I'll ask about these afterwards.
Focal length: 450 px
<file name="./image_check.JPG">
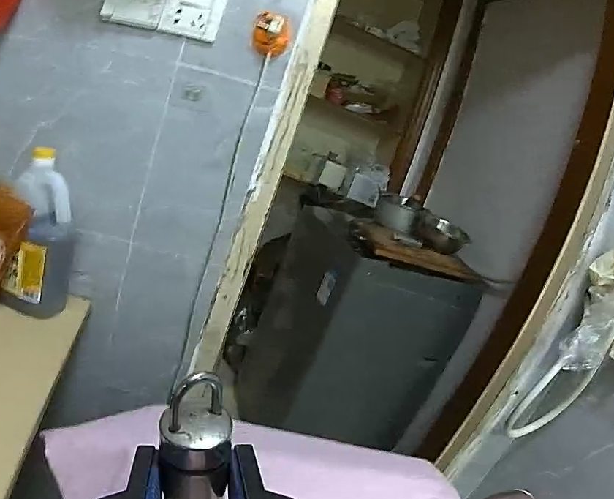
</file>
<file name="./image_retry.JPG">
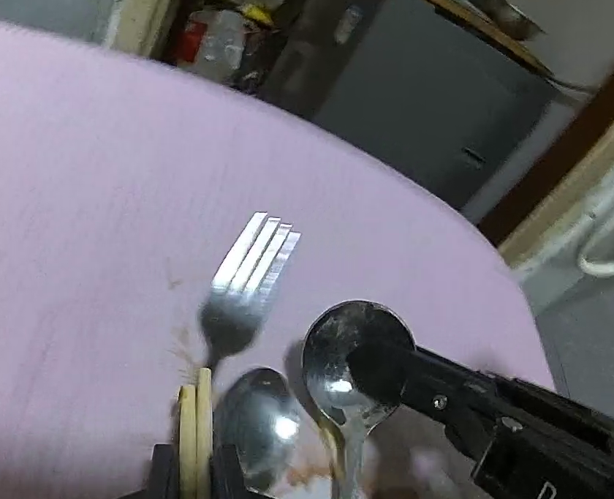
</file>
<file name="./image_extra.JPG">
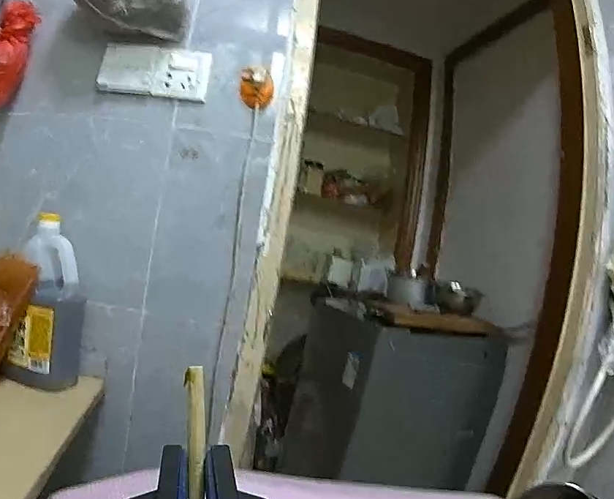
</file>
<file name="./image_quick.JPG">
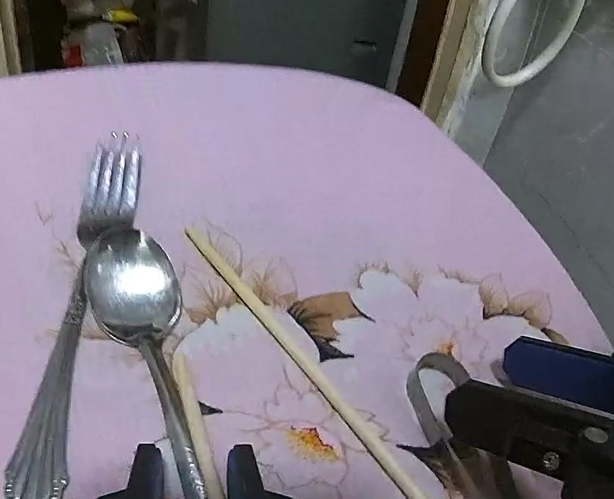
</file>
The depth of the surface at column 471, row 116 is 0.78 metres.
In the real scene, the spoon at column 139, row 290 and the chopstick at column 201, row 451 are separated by 0.06 metres, point to point.
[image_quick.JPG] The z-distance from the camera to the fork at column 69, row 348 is 0.13 metres.
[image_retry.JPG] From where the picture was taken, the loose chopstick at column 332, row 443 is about 0.16 metres away.
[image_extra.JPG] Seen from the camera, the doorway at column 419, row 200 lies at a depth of 2.06 metres.
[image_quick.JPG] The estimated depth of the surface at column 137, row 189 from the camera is 0.20 metres.
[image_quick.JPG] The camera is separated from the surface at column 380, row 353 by 0.16 metres.
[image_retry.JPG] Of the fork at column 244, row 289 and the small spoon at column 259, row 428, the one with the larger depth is the fork.
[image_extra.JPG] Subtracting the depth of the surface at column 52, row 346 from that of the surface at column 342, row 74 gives 1.63 metres.
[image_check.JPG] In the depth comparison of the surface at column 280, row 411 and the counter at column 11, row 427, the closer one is the counter at column 11, row 427.
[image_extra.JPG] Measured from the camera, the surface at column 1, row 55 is 0.53 metres away.
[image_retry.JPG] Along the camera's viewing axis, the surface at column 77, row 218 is 0.16 metres out.
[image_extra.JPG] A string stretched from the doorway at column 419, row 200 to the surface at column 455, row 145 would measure 0.32 metres.
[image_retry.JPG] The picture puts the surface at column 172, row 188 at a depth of 0.19 metres.
